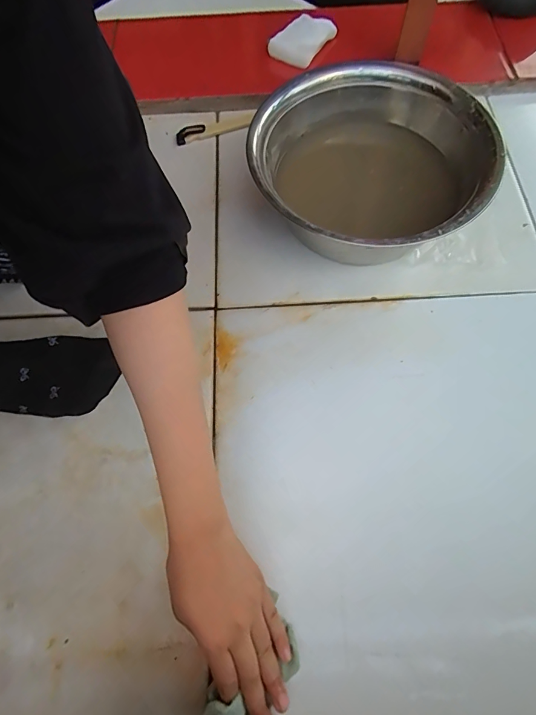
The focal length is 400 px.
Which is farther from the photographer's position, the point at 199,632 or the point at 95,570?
the point at 95,570

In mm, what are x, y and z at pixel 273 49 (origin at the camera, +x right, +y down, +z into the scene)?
(8, -460, 592)

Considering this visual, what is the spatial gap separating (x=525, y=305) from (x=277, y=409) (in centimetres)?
31.0

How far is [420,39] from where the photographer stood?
1.711ft

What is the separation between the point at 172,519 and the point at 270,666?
145 mm

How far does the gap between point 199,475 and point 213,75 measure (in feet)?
4.926

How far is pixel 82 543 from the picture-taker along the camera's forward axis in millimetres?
372

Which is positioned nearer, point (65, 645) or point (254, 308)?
point (65, 645)

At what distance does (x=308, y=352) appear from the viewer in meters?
0.445

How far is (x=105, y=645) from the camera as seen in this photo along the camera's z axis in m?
0.342

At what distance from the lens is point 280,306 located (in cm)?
46.2

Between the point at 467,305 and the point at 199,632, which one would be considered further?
the point at 467,305

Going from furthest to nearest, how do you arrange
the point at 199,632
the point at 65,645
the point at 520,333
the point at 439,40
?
the point at 439,40
the point at 520,333
the point at 65,645
the point at 199,632

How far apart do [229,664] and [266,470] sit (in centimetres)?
15.5

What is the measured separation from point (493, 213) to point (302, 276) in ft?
0.829

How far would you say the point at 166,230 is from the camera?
25.6 centimetres

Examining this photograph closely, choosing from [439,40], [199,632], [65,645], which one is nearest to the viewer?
[199,632]

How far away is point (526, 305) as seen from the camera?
1.495ft

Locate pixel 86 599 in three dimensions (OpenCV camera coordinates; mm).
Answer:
(-162, 216, 354)

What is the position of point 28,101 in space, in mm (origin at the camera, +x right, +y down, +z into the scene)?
(-125, -133, 207)

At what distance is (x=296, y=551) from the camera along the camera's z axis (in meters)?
0.361

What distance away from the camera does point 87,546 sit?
371 millimetres

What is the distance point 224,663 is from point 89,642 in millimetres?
128
